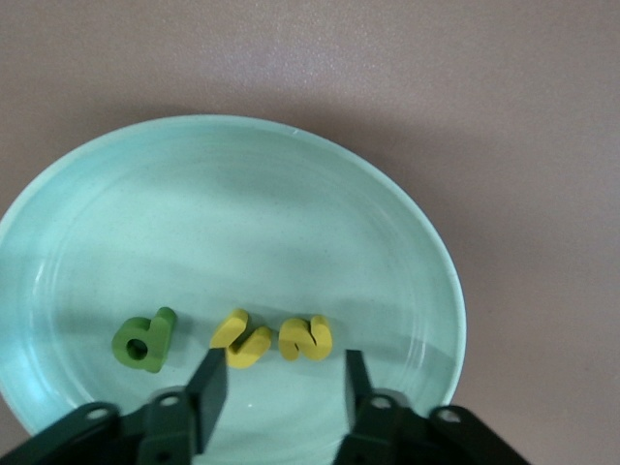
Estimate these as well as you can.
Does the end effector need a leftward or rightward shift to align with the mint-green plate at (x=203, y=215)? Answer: Left.
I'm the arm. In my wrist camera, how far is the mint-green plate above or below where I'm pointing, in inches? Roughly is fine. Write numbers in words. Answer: Up: three inches.
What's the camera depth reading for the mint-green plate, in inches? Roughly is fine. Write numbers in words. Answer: Six inches.
